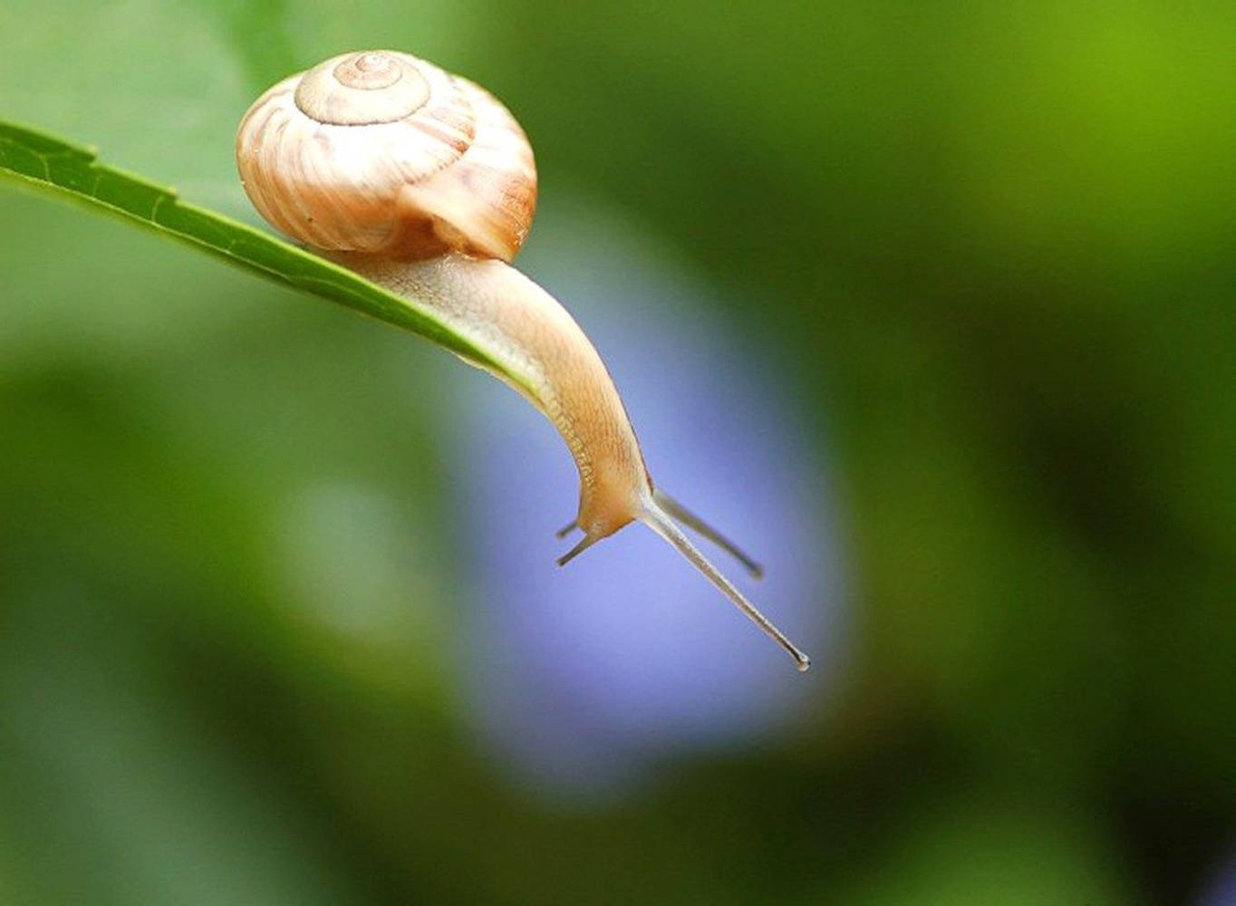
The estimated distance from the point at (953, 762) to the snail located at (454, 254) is 5.7cm.
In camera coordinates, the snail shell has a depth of 10.5cm.
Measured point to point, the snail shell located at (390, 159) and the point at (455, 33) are 4.3cm apart.
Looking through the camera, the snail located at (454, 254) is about 10.8cm away.
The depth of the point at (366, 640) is 14.7cm.
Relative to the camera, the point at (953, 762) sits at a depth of 14.4cm.
